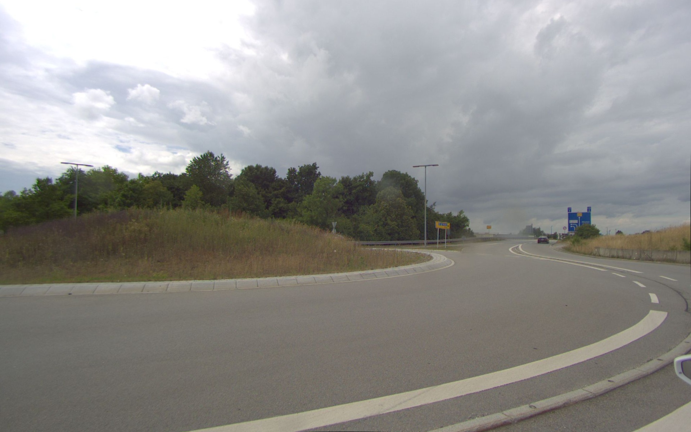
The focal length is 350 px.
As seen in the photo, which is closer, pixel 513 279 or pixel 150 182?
pixel 513 279

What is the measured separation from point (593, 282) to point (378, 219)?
133ft

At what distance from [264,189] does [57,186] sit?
36760 mm

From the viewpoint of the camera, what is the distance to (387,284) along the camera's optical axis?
904cm

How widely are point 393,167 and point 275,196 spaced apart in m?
23.3

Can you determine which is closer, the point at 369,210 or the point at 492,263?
the point at 492,263

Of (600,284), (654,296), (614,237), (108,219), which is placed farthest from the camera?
(614,237)

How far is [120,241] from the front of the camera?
14721 mm

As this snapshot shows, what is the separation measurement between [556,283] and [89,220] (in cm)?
1844

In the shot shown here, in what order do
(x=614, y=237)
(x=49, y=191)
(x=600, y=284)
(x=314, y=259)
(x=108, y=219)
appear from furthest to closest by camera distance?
1. (x=49, y=191)
2. (x=614, y=237)
3. (x=108, y=219)
4. (x=314, y=259)
5. (x=600, y=284)

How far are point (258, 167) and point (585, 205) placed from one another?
60.5m

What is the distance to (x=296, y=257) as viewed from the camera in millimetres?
14545

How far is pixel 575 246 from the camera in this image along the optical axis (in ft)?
123

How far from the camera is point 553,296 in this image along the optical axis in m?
7.92

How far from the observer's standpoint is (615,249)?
2824 cm

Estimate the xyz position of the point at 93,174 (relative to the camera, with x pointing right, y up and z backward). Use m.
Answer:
(-46.01, 7.59, -63.95)

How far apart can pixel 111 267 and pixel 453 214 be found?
6357cm

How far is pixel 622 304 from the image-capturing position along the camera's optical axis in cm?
716

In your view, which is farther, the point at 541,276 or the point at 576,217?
the point at 576,217

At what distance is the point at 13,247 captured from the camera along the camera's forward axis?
44.2 ft

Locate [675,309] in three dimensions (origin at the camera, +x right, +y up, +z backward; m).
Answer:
(6.28, -1.67, -6.79)

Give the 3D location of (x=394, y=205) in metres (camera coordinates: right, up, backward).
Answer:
(6.90, 1.93, -52.52)

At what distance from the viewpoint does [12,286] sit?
7.97 meters
